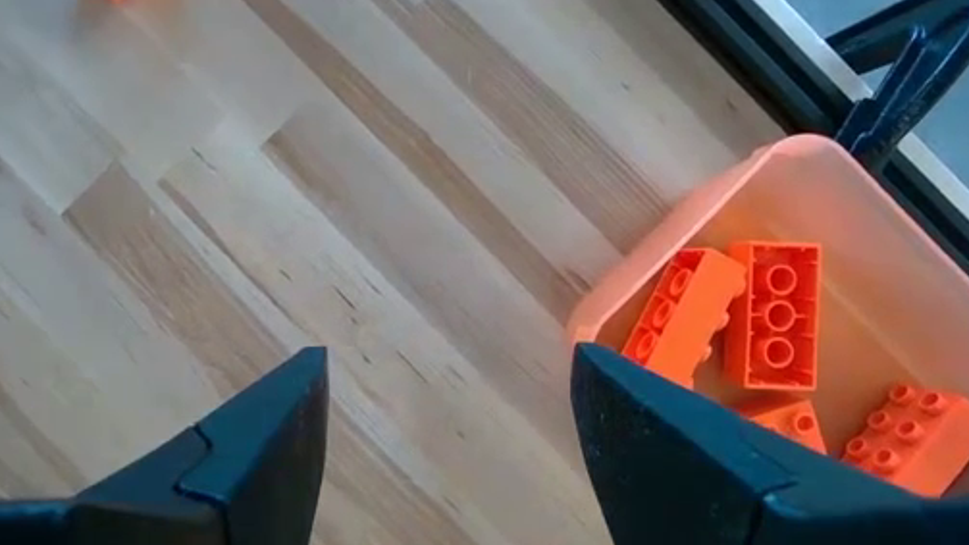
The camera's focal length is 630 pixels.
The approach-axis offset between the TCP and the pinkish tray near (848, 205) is 5.7 in.
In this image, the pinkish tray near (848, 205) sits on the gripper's right.
